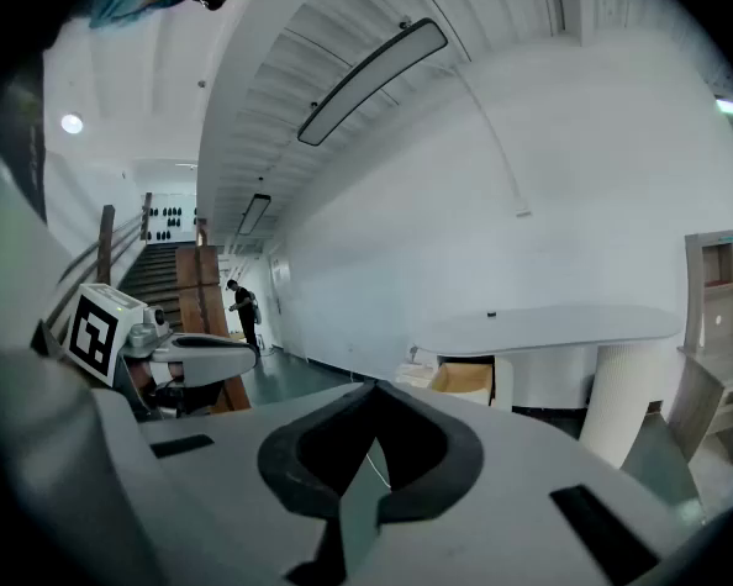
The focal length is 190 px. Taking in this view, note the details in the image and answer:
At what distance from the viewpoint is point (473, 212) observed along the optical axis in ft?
3.34

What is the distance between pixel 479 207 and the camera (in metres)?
0.98

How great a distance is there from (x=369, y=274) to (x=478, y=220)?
1.03m

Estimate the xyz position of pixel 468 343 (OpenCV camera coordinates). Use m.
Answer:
(0.394, 0.200, 0.654)

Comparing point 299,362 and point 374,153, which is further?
point 299,362

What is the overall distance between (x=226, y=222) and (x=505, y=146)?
4424 mm

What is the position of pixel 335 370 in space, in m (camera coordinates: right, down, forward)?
(-0.438, 1.076, 2.458)

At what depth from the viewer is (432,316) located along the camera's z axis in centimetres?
131.8

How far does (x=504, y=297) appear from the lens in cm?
95.5

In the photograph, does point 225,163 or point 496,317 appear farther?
point 225,163

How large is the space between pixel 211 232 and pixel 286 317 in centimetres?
243.2

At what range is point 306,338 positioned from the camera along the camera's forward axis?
2.96 m

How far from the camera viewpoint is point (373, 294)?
5.674 ft

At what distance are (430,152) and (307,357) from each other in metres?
3.23

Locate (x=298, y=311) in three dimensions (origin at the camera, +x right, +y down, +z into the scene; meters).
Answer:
(-1.166, 0.318, 3.068)

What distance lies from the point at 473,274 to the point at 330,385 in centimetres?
195.6

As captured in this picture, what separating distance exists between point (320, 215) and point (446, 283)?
1.82 m

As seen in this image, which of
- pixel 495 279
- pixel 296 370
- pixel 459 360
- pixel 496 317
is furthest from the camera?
pixel 296 370

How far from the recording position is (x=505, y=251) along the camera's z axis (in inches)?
36.17

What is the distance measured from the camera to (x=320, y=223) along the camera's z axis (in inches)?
89.80

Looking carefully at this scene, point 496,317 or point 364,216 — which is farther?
point 364,216

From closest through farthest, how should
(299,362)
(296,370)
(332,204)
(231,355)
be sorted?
(231,355) < (332,204) < (296,370) < (299,362)

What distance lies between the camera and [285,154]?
1.81m
